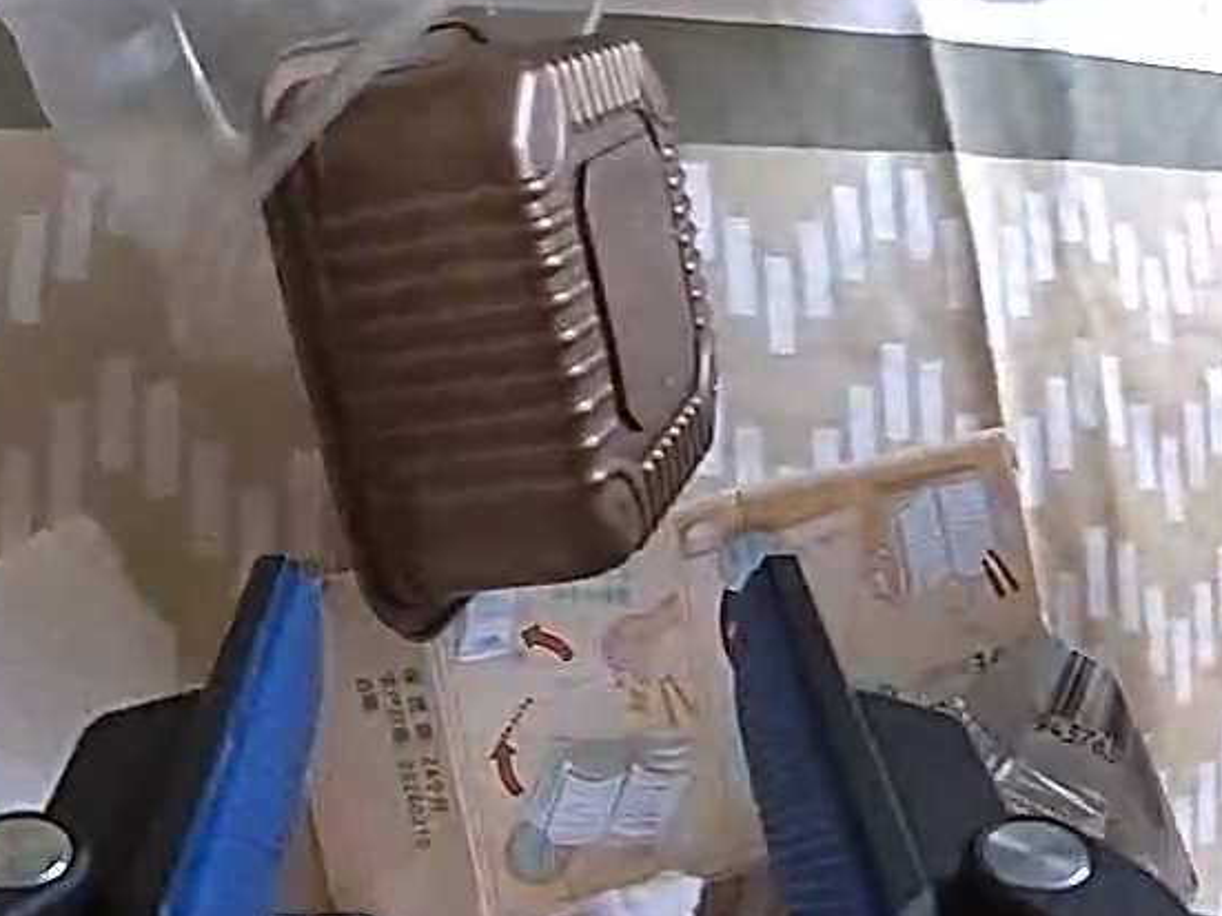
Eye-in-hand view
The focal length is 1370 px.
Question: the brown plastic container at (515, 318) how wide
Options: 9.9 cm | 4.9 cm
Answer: 4.9 cm

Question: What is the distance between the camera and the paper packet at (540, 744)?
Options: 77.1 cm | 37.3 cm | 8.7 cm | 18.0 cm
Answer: 18.0 cm

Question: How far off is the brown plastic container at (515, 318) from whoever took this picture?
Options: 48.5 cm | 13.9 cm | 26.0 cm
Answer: 13.9 cm

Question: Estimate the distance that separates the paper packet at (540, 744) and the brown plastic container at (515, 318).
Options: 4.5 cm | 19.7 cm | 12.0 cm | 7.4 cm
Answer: 7.4 cm

